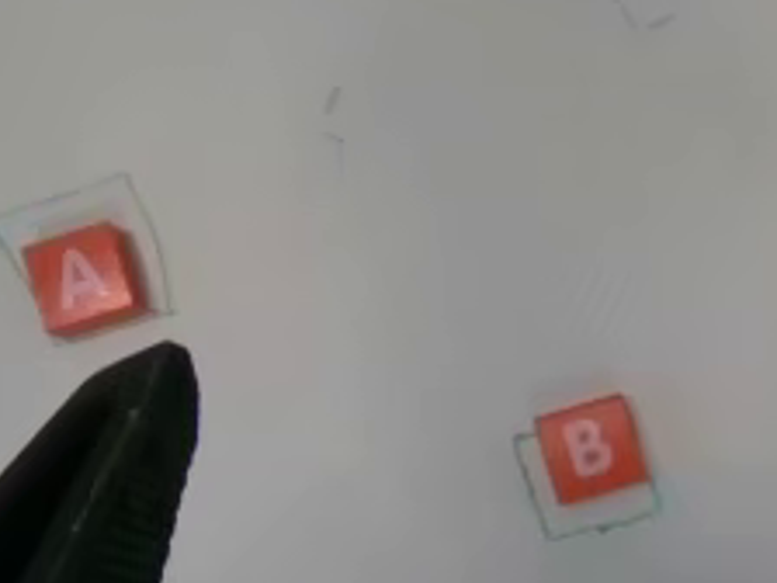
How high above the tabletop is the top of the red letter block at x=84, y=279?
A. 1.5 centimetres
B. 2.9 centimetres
A
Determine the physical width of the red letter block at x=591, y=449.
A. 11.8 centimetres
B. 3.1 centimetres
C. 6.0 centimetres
B
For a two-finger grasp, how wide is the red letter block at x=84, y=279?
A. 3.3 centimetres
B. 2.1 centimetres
A
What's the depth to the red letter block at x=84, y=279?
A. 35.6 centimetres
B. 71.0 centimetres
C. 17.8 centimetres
A
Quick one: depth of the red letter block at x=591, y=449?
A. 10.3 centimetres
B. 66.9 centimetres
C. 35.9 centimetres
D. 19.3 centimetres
C
